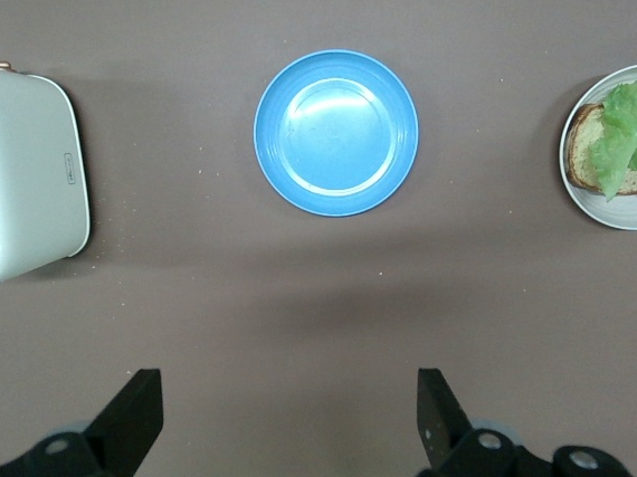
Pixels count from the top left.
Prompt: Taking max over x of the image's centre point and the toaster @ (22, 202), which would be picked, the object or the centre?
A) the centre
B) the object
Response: A) the centre

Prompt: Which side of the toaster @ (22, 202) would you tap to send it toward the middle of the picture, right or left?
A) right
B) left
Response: B) left

